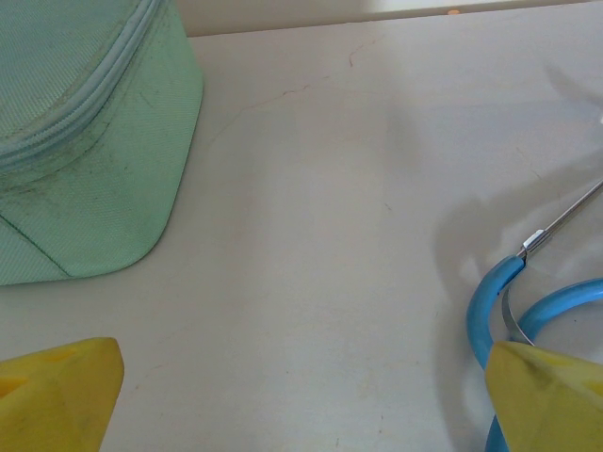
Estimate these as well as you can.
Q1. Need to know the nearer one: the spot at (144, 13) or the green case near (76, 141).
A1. The green case near (76, 141).

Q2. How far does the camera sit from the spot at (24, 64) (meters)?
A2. 0.184 meters.

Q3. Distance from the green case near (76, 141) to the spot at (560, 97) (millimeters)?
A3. 296 millimeters.

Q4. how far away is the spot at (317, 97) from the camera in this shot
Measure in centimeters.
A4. 29.1 centimeters.

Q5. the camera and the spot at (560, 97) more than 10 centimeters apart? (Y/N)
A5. Y.

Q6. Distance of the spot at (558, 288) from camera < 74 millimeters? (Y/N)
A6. N.

